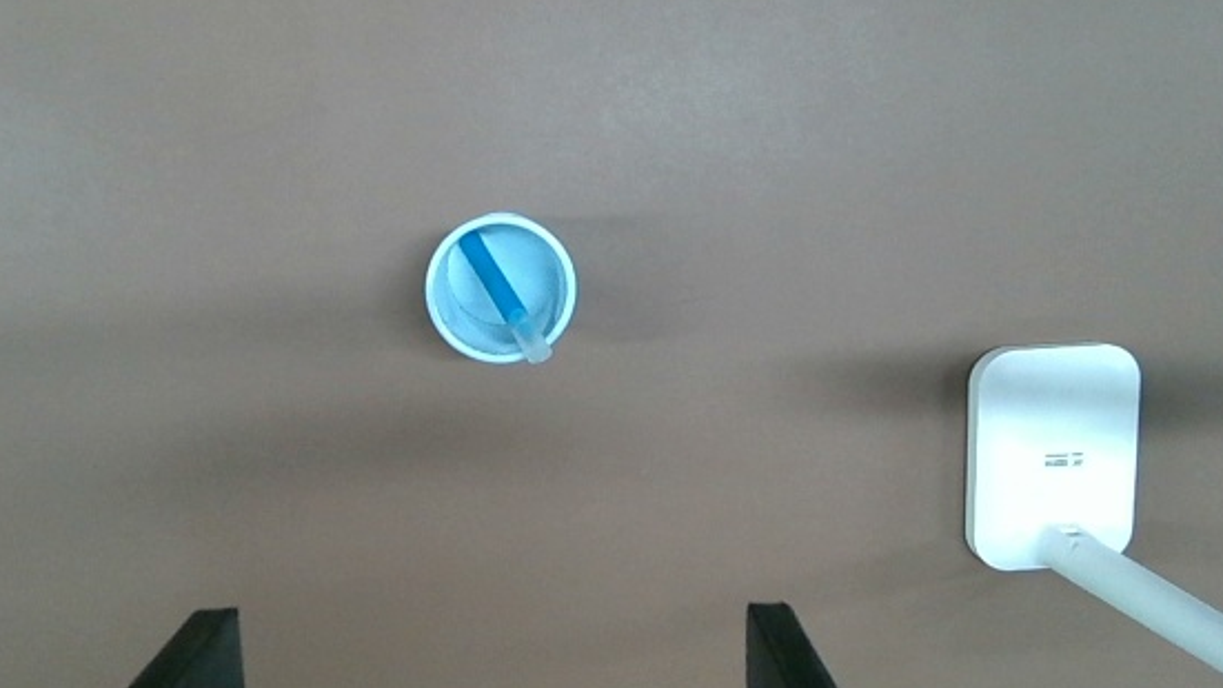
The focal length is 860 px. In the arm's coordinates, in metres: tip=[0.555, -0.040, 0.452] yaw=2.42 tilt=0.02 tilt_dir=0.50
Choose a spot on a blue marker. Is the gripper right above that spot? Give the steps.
Blue marker: at (529, 336)
Spot straight below the gripper: (532, 328)
Gap right in the picture ≈ -0.002 m
Gap up in the picture ≈ -0.003 m
Picture right, in the arm's axes = (cos(yaw), sin(yaw)) = (cos(2.42), sin(2.42)) = (-0.751, 0.661)
Picture up, in the arm's axes = (-sin(yaw), cos(yaw)) = (-0.661, -0.751)
Move = gap right × picture right + gap up × picture up = -0.002 × (-0.751, 0.661) + (-0.003) × (-0.661, -0.751) = (0.003, 0.001) m
Target = tip + move = (0.555, -0.040) + (0.003, 0.001) = (0.558, -0.039) m
Length of the move = √(0.003² + 0.001²) = 0.003 m
Lined up (within 0.02 m)? 0.003 < 0.02, so yes
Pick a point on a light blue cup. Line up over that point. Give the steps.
Light blue cup: at (453, 318)
Spot straight below the gripper: (532, 328)
Gap right in the picture ≈ -0.052 m
Gap up in the picture ≈ 0.002 m
Picture right, in the arm's axes = (cos(yaw), sin(yaw)) = (cos(2.42), sin(2.42)) = (-0.751, 0.661)
Picture up, in the arm's axes = (-sin(yaw), cos(yaw)) = (-0.661, -0.751)
Move = gap right × picture right + gap up × picture up = -0.052 × (-0.751, 0.661) + 0.002 × (-0.661, -0.751) = (0.038, -0.036) m
Target = tip + move = (0.555, -0.040) + (0.038, -0.036) = (0.593, -0.076) m
Length of the move = √(0.038² + (-0.036)²) = 0.052 m
Lined up before the move (within 0.02 m)? 0.052 ≥ 0.02, so no
